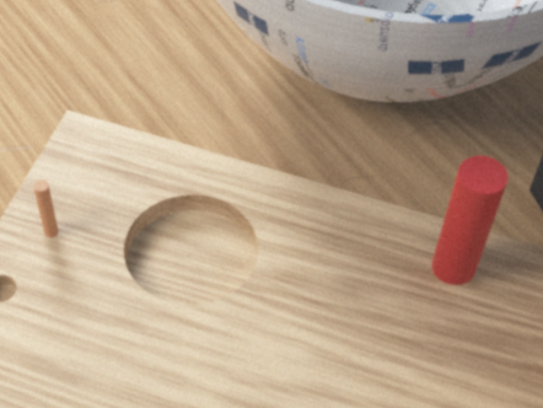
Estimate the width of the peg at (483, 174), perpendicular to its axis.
1.5 centimetres
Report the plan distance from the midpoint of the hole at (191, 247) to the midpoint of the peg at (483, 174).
9.1 centimetres
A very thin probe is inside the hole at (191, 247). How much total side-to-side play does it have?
4.7 centimetres
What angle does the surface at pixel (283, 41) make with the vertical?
20 degrees
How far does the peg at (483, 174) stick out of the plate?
5.0 centimetres
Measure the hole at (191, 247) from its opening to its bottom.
0.9 centimetres
